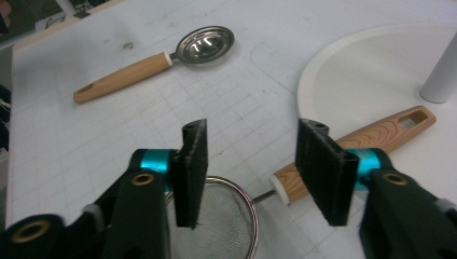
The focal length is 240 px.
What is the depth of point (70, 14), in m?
1.807
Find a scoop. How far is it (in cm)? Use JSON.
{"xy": [207, 43], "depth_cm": 28.7}
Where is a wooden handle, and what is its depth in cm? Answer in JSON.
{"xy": [154, 64], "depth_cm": 27.2}
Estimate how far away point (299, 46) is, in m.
0.269
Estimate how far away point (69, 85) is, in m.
0.309
